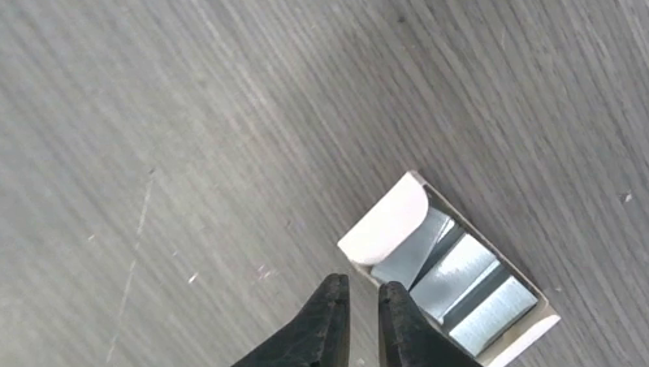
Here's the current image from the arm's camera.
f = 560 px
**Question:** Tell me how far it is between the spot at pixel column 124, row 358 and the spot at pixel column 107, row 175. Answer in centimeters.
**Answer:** About 6.3 cm.

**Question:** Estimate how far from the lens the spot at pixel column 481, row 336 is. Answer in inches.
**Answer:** 6.4 in, roughly.

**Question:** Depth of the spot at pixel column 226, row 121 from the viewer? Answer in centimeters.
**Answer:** Around 16.7 cm.

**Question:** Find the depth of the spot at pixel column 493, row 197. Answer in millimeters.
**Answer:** It's about 166 mm away.

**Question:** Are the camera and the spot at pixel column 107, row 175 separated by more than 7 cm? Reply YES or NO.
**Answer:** YES

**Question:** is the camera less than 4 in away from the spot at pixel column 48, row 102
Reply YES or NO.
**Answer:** NO

